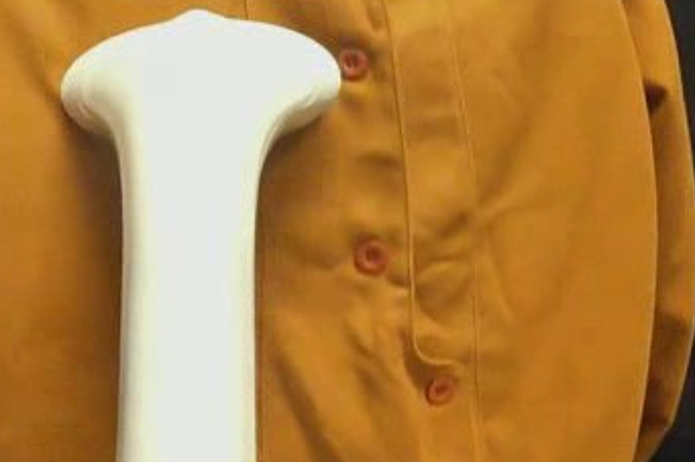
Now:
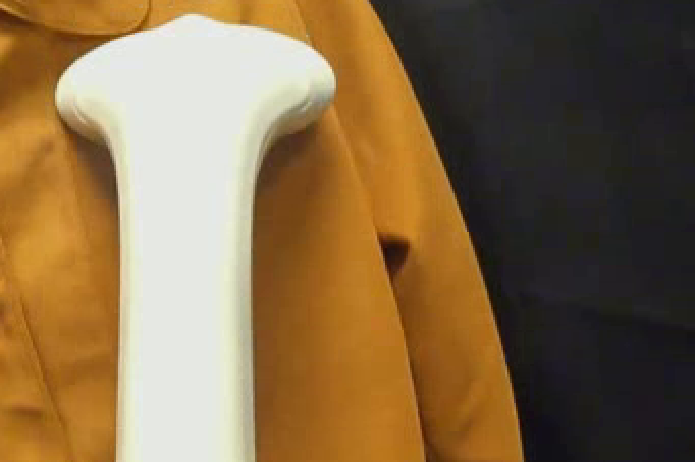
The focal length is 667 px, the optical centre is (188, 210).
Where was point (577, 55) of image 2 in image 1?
out of view
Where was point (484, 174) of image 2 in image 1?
hidden
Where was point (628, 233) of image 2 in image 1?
out of view
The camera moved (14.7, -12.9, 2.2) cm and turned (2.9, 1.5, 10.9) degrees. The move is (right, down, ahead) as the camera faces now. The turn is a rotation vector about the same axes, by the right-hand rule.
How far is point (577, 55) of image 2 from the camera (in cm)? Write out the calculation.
Match in image 1: out of view, so can't triangulate
Depth ≈ 59.9 cm
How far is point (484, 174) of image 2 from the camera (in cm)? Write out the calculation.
Match in image 1: hidden, so can't triangulate
Depth ≈ 80.7 cm
